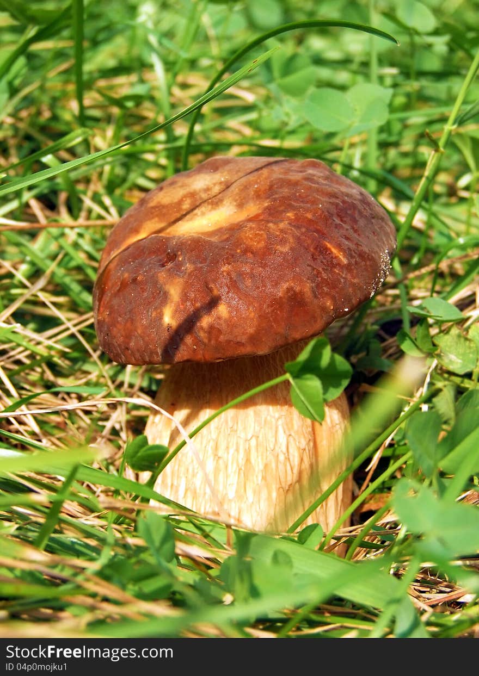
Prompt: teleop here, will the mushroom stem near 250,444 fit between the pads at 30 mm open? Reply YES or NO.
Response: NO

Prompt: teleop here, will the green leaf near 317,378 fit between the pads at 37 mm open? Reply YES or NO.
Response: YES

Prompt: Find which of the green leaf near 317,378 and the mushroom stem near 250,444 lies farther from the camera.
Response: The mushroom stem

